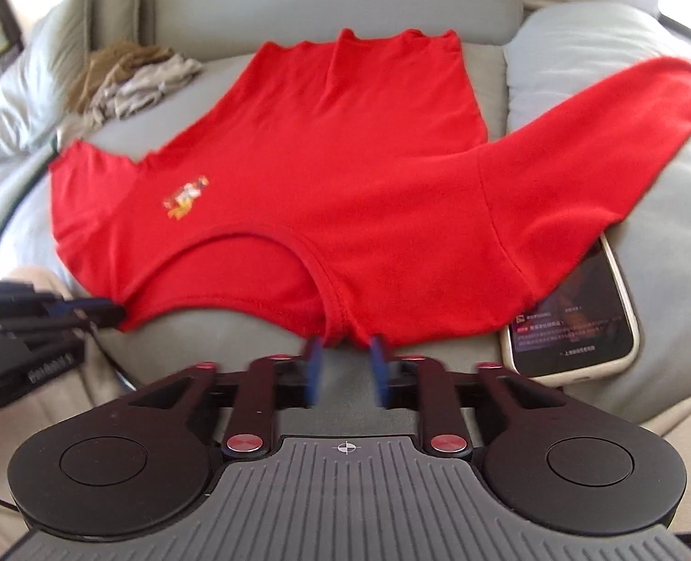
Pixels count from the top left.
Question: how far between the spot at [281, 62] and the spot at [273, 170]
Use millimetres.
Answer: 321

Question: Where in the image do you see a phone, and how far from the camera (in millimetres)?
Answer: [575, 316], 166 millimeters

